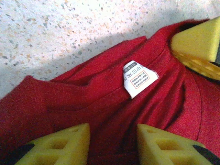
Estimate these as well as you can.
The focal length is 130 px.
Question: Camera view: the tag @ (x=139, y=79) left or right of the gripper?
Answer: My answer: right.

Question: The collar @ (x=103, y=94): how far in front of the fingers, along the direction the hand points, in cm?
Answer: About 2 cm.

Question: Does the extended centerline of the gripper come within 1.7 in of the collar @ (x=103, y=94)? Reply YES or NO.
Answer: YES

